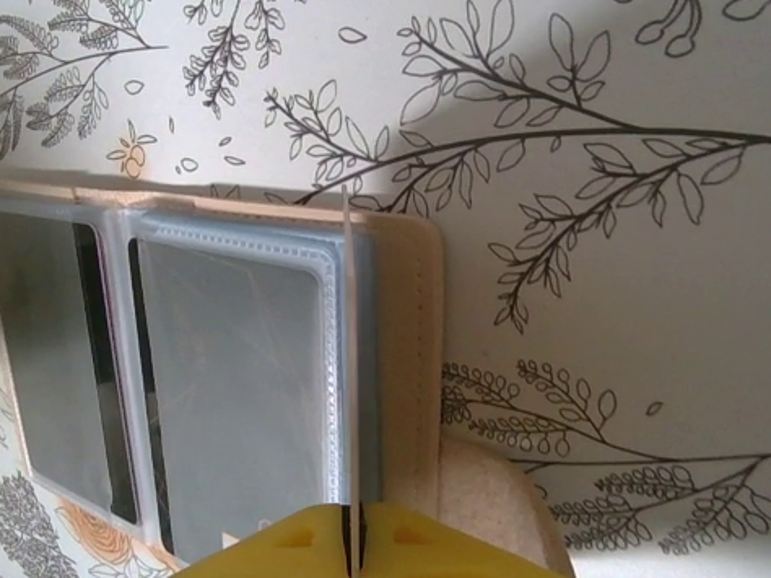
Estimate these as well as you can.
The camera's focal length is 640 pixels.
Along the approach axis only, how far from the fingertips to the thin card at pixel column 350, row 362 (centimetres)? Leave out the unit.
2.6
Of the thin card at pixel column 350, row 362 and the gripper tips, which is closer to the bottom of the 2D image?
the gripper tips
